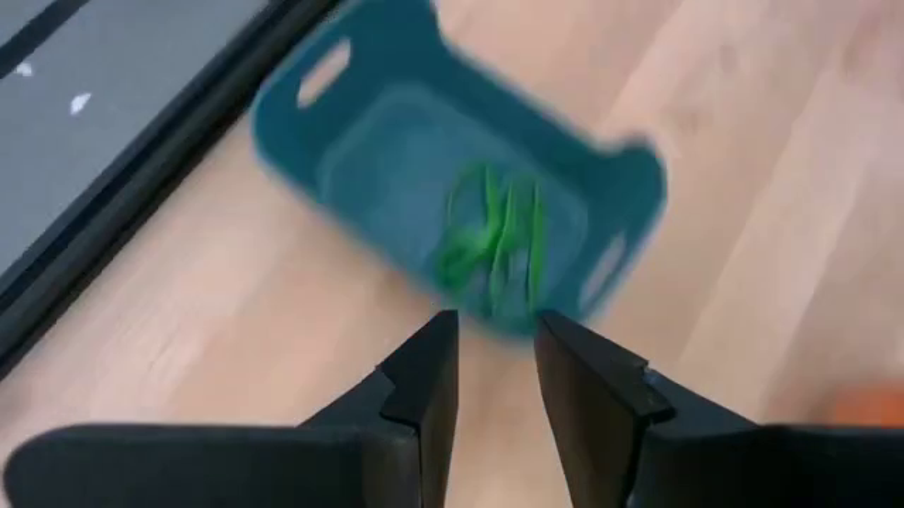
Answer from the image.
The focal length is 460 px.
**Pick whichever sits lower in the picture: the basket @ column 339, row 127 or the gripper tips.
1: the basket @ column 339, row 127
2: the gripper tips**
2: the gripper tips

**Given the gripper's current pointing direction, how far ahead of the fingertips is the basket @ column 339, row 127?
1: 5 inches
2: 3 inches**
1: 5 inches

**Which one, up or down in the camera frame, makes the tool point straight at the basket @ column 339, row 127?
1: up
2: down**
1: up

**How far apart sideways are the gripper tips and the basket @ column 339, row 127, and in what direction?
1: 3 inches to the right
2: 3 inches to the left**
2: 3 inches to the left

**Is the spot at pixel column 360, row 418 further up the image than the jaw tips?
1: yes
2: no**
2: no

